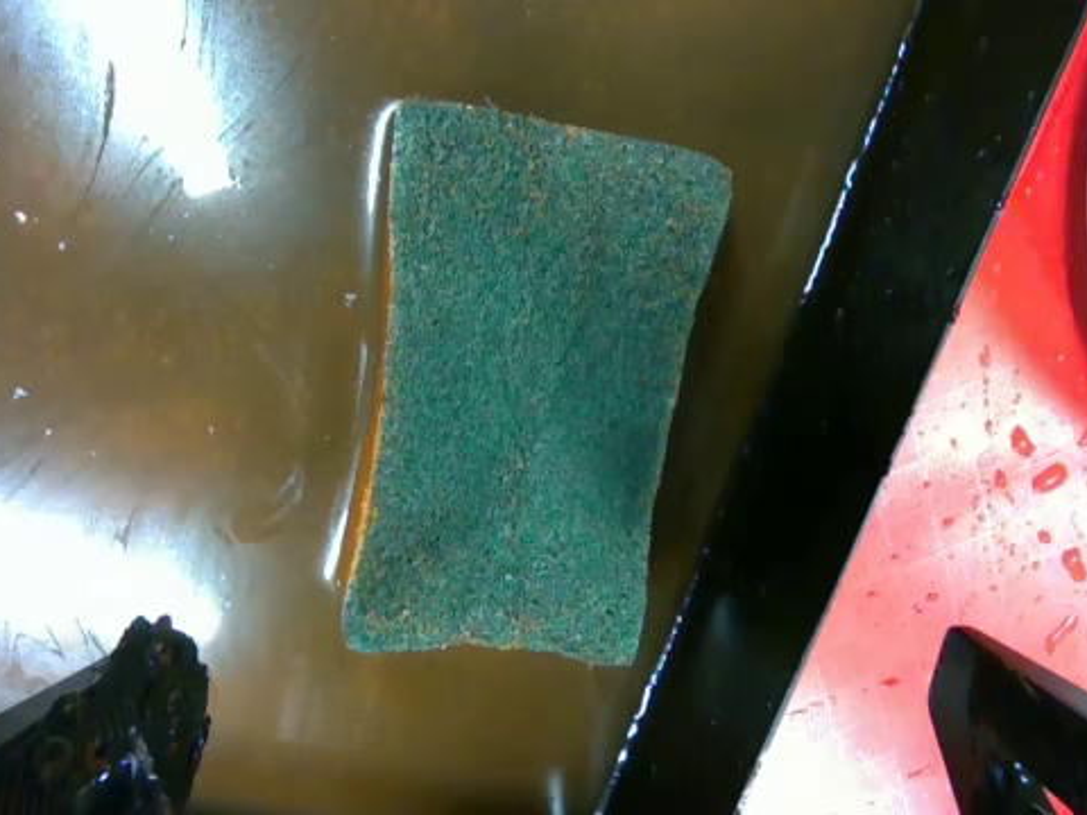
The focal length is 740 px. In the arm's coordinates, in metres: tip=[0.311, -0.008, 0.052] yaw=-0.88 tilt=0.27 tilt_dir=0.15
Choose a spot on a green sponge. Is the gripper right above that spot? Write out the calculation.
Green sponge: pixel (531, 372)
Where the gripper would land: (521, 519)
Error right in the picture ~ 0.002 m
Error up in the picture ~ 0.029 m
Picture right, in the arm's axes = (cos(yaw), sin(yaw)) = (cos(-0.88), sin(-0.88)) = (0.637, -0.771)
Picture up, in the arm's axes = (-sin(yaw), cos(yaw)) = (0.771, 0.637)
Move = error right * picture right + error up * picture up = 0.002 * (0.637, -0.771) + 0.029 * (0.771, 0.637) = (0.024, 0.017) m
Goal = tip + move = (0.311, -0.008) + (0.024, 0.017) = (0.335, 0.009) m
Length of the move = sqrt(0.024**2 + 0.017**2) = 0.029 m
Lined up (within 0.02 m)? 0.029 >= 0.02, so no
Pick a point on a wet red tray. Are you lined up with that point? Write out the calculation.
Wet red tray: pixel (974, 544)
Where the gripper would land: (521, 519)
Error right in the picture ~ 0.109 m
Error up in the picture ~ -0.015 m
Picture right, in the arm's axes = (cos(yaw), sin(yaw)) = (cos(-0.88), sin(-0.88)) = (0.637, -0.771)
Picture up, in the arm's axes = (-sin(yaw), cos(yaw)) = (0.771, 0.637)
Move = error right * picture right + error up * picture up = 0.109 * (0.637, -0.771) + (-0.015) * (0.771, 0.637) = (0.058, -0.094) m
Goal = tip + move = (0.311, -0.008) + (0.058, -0.094) = (0.369, -0.102) m
Length of the move = sqrt(0.058**2 + (-0.094)**2) = 0.110 m
Lined up (within 0.02 m)? 0.110 >= 0.02, so no
